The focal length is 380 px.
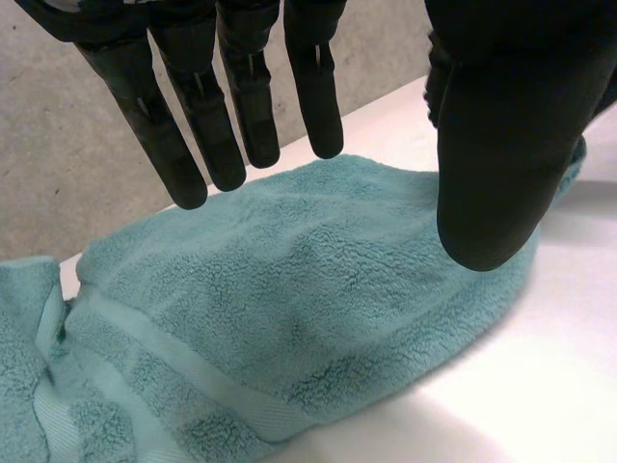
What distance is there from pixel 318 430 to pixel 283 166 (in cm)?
49.7

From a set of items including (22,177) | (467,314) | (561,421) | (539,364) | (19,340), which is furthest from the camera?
(22,177)

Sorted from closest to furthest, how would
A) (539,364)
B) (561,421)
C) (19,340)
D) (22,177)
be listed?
(561,421), (539,364), (19,340), (22,177)

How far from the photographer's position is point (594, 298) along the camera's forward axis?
185 mm

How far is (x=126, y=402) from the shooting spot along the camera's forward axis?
0.229 meters

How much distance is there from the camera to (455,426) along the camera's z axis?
0.501ft

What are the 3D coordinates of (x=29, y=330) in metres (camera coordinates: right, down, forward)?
(-0.231, 0.079, 0.310)

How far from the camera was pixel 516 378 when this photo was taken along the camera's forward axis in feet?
0.533

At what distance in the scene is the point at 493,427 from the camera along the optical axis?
0.483 ft

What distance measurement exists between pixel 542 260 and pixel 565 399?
94mm

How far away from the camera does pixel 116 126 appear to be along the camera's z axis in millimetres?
612

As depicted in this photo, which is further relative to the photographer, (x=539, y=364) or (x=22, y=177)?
(x=22, y=177)

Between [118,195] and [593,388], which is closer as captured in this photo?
[593,388]

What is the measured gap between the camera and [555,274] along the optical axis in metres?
0.208

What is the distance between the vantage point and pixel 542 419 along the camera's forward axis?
14.5cm

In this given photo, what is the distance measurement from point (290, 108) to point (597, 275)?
0.672 m

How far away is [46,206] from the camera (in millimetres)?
580

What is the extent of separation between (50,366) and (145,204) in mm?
408

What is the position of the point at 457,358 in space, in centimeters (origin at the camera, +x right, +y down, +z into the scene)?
(7.1, 6.0, 18.2)

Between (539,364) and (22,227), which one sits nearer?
(539,364)

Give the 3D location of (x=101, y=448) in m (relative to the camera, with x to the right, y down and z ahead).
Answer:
(-0.114, 0.118, 0.206)

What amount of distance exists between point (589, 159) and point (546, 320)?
18.9 cm

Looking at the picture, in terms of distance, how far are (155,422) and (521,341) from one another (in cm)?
19.6
